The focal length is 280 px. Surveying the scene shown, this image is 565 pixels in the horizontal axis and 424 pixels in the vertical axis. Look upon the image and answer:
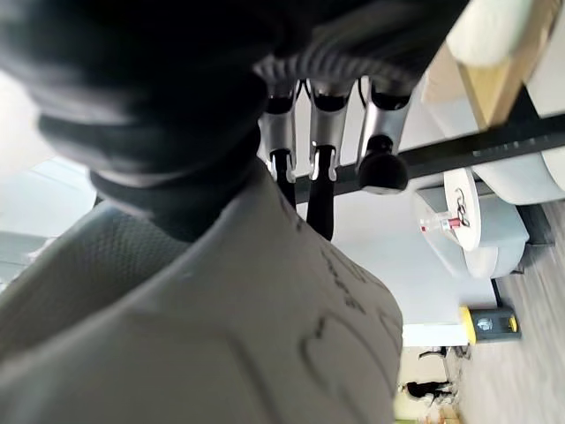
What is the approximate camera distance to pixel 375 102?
11.9cm

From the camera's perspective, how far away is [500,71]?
0.203m

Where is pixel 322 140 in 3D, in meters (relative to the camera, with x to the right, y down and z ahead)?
(0.028, -0.046, 0.149)

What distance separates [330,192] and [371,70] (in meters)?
0.090

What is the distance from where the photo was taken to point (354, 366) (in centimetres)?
6.9

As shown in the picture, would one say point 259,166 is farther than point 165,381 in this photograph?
Yes

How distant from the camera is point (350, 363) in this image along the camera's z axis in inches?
2.69

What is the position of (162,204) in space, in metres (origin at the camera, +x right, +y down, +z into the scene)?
(-0.022, -0.004, 0.057)

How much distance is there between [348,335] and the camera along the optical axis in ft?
0.235

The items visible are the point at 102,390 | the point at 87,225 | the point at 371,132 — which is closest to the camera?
the point at 102,390

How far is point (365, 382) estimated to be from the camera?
6.9 centimetres

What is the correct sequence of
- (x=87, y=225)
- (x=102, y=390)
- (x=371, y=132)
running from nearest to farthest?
(x=102, y=390) → (x=87, y=225) → (x=371, y=132)

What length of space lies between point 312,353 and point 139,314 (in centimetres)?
3.8

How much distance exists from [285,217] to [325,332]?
3.0 cm

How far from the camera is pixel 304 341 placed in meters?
0.062

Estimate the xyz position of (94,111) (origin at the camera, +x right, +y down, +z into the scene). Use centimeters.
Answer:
(-2.9, -1.9, 4.5)

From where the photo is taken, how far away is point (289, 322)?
6.2 centimetres

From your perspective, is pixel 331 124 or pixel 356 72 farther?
pixel 331 124

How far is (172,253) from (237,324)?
0.074 feet

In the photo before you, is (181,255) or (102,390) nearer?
(102,390)

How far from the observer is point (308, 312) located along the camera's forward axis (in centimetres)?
6.8

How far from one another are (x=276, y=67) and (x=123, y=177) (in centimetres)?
3.7
